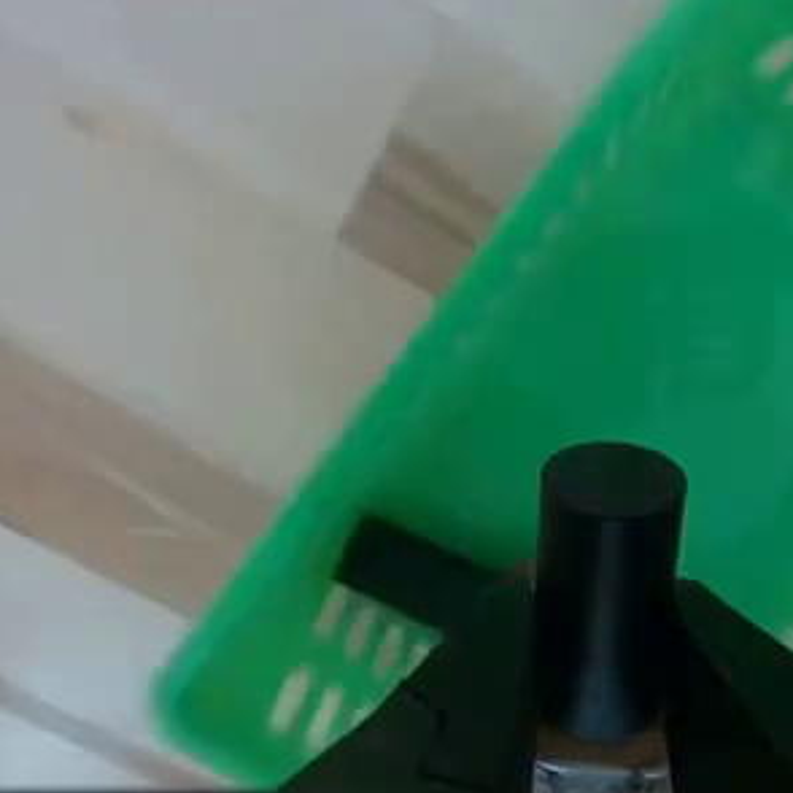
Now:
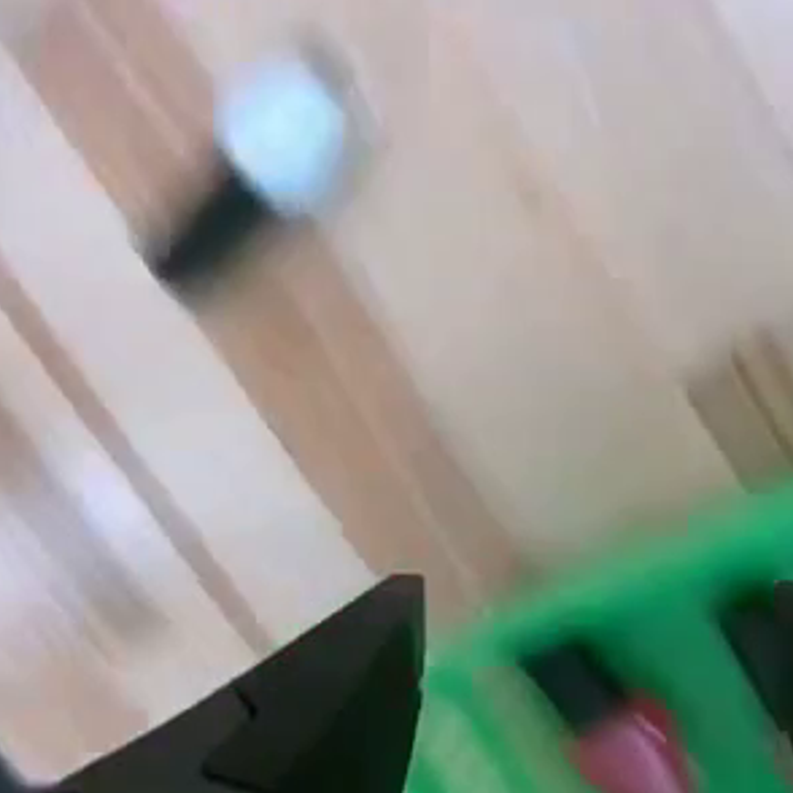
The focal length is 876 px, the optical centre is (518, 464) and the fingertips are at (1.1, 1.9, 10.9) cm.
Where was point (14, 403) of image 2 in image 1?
out of view
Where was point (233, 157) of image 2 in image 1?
out of view
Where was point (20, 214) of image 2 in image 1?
out of view
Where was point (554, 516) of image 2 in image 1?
[294, 444]
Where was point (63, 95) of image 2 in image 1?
out of view
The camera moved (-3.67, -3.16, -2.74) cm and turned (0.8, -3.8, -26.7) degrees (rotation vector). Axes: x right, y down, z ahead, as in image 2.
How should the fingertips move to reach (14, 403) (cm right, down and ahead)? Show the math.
Match in image 1: out of view, so can't triangulate
Estimated depth ≈ 23.1 cm
Right of the camera = (x - centre x) * depth / focal length = (14 - 518) * 23.1 / 876 = -13.3 cm
Down from the camera = (y - centre y) * depth / focal length = (403 - 464) * 23.1 / 876 = -1.6 cm
Offset = (right, down, depth) - fingertips = (-13.3, -1.6, 23.1) - (1.1, 1.9, 10.9) = (-14.4, -3.5, 12.2) cm
Between the fingers? no
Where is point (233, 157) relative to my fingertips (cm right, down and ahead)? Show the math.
Match in image 1: out of view, so can't triangulate
Estimated depth ≈ 19.8 cm
Right of the camera = (x - centre x) * depth / focal length = (233 - 518) * 19.8 / 876 = -6.4 cm
Down from the camera = (y - centre y) * depth / focal length = (157 - 464) * 19.8 / 876 = -6.9 cm
Offset = (right, down, depth) - fingertips = (-6.4, -6.9, 19.8) - (1.1, 1.9, 10.9) = (-7.5, -8.8, 8.9) cm
Between the fingers? no
